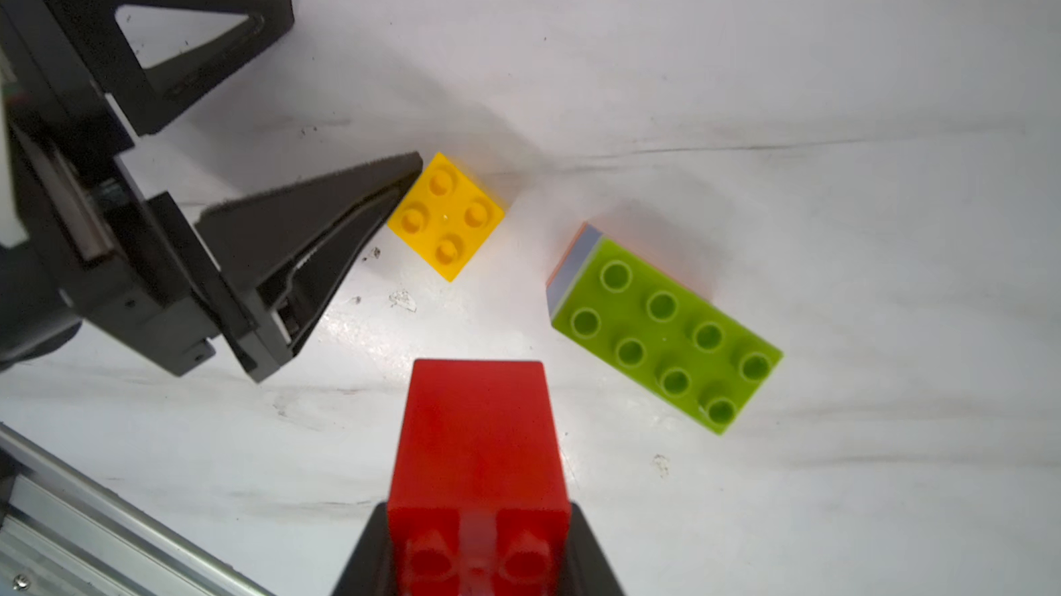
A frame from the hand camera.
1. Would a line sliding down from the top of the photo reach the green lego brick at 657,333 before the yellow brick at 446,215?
No
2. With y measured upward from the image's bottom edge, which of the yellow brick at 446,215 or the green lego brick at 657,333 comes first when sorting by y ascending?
The green lego brick
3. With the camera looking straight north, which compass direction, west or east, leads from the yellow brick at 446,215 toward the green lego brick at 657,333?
East
